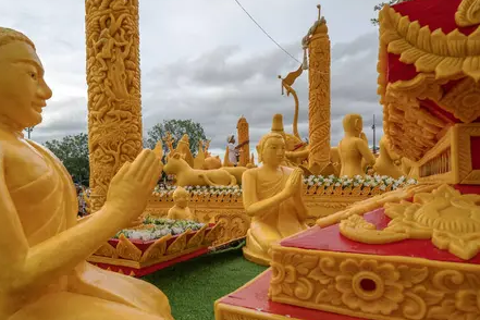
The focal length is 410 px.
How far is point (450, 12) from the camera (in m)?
1.644
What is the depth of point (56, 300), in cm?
178.7
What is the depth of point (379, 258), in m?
1.624
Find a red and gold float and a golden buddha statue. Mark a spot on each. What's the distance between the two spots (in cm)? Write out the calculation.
Red and gold float: pixel (155, 250), depth ≈ 351.0 cm
Golden buddha statue: pixel (272, 199), depth ≈ 368.3 cm
Gap in the image plane ≈ 111.7 cm
Depth gap = 368.3 − 351.0 = 17.3 cm
Distance = √(gap in the image plane² + depth gap²) = √(111.7² + 17.3²) = 113.0 cm
